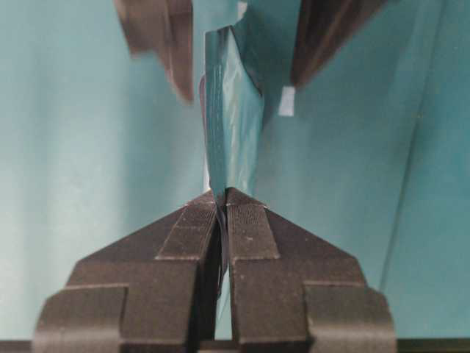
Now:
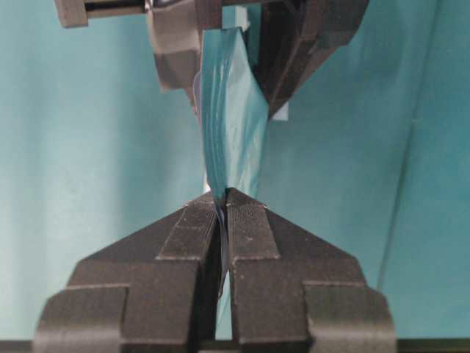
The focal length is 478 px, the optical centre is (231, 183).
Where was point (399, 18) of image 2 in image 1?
[405, 13]
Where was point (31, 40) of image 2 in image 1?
[36, 39]
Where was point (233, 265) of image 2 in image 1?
on the gripper
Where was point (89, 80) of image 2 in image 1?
[94, 78]
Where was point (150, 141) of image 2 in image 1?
[156, 139]
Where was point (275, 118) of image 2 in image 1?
[280, 114]
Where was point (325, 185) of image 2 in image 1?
[331, 182]
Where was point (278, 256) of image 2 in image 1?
on the gripper
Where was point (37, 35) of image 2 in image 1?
[42, 33]
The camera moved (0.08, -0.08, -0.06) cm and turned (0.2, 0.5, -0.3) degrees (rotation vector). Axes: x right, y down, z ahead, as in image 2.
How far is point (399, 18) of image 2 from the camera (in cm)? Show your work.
In image 1: (405, 13)
Lens distortion: small
With the camera's turn undone = (405, 13) rotated by (-0.2, -0.5, 0.3) degrees = (401, 16)
Parallax in x = 401 - 399 = 2 px, too small to triangulate
Depth ~ 28.7 cm
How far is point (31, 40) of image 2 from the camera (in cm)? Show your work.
In image 1: (36, 39)
Lens distortion: small
With the camera's turn undone = (36, 39) rotated by (-0.2, -0.5, 0.3) degrees = (32, 39)
Parallax in x = 32 - 31 = 1 px, too small to triangulate
Depth ~ 27.4 cm
